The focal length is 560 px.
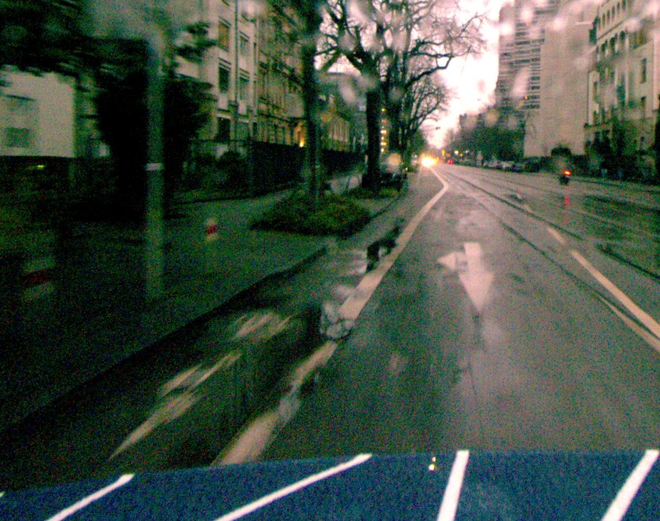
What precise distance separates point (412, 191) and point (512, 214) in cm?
1268

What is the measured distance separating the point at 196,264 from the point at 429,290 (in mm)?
3998

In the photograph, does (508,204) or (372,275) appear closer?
(372,275)

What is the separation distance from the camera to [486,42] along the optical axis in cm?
3487

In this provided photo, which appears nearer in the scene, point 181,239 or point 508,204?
point 181,239

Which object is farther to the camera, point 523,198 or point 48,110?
point 48,110

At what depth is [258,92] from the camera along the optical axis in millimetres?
41429

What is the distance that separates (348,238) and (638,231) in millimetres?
6419

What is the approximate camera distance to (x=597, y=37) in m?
57.7

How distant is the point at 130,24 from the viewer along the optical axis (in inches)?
240

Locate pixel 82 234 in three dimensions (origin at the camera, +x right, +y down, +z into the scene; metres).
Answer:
(-4.60, -0.62, 12.48)

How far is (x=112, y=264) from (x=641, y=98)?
49587 mm

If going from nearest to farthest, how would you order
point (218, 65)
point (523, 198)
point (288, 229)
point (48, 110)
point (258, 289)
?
point (258, 289) → point (288, 229) → point (523, 198) → point (48, 110) → point (218, 65)

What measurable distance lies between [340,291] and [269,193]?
1551cm

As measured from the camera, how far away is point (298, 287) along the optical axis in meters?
8.20

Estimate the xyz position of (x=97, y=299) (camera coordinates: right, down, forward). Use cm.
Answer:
(-244, 37, 720)

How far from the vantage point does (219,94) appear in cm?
3378

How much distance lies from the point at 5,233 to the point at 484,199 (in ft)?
51.0

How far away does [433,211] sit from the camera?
17.2m

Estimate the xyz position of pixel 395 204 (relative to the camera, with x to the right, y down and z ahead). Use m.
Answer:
(2.51, -2.02, 20.54)

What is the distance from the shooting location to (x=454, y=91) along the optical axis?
4742 cm

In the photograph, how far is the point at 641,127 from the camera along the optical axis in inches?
1787

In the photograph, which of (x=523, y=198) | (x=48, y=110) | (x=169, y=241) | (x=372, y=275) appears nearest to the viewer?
(x=372, y=275)
